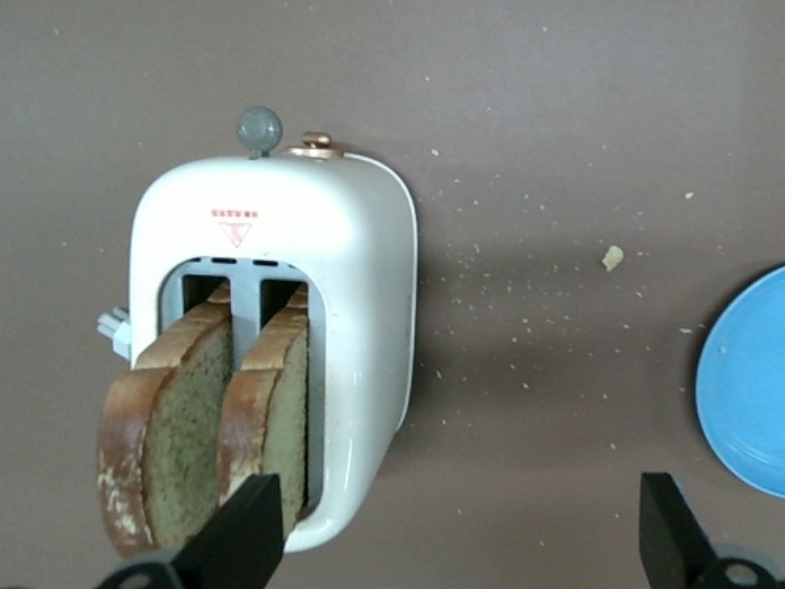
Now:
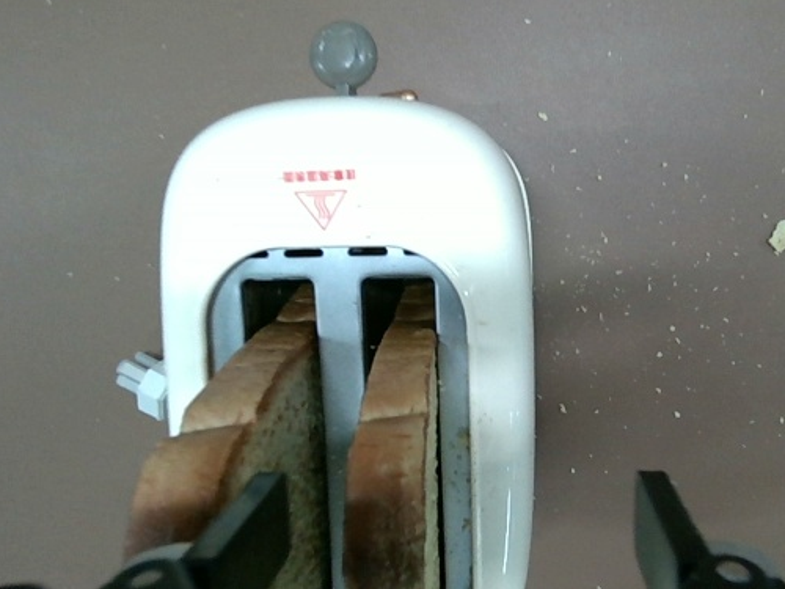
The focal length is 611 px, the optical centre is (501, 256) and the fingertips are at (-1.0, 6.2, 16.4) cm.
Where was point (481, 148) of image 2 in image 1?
[342, 202]
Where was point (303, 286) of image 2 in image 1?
[226, 280]
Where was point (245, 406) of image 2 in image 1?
[174, 356]
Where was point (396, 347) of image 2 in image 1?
[276, 326]
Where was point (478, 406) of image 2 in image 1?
[330, 367]
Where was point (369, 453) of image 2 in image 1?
[238, 388]
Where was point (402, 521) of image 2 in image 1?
[252, 425]
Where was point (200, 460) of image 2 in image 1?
[143, 386]
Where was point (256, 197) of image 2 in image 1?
[193, 223]
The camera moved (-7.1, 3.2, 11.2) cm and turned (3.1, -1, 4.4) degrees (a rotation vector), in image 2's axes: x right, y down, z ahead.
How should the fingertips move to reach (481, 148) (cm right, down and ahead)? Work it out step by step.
Match in image 1: (342, 202)
Lens distortion: small
With the camera's turn undone = (342, 202) rotated by (-3.1, 1, -4.4) degrees = (351, 247)
Disparity in x = 351 - 481 = -130 px
Pixels from centre = 351 - 501 = -150 px
Depth = (focal length · move right - pixels from centre · move ahead) / disparity = (611 · (-7.1) - (-150) · 11.2) / (-130) = (-4338.1 - (-1680)) / (-130) = -2658.1 / (-130) = 20.4 cm
Right of the camera = (x - centre x) · depth / focal length = (481 - 501) · 20.4 / 611 = -0.7 cm
Down from the camera = (y - centre y) · depth / focal length = (148 - 256) · 20.4 / 611 = -3.6 cm
From the fingertips = (right, down, depth) - fingertips = (-0.7, -3.6, 20.4) - (-1.0, 6.2, 16.4) = (0.3, -9.8, 4.0) cm
Between the fingers? no
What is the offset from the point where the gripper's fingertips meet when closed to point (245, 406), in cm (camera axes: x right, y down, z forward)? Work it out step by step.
Match in image 1: (174, 356)
Lens distortion: small
With the camera's turn undone = (174, 356) rotated by (-3.1, 1, -4.4) degrees = (194, 414)
Disparity in x = 194 - 245 = -51 px
Pixels from centre = 194 - 501 = -307 px
Depth = (focal length · move right - pixels from centre · move ahead) / disparity = (611 · (-7.1) - (-307) · 11.2) / (-51) = (-4338.1 - (-3438.4)) / (-51) = -899.7 / (-51) = 17.6 cm
Right of the camera = (x - centre x) · depth / focal length = (245 - 501) · 17.6 / 611 = -7.4 cm
Down from the camera = (y - centre y) · depth / focal length = (406 - 256) · 17.6 / 611 = 4.3 cm
From the fingertips = (right, down, depth) - fingertips = (-7.4, 4.3, 17.6) - (-1.0, 6.2, 16.4) = (-6.4, -1.9, 1.2) cm
Between the fingers? no
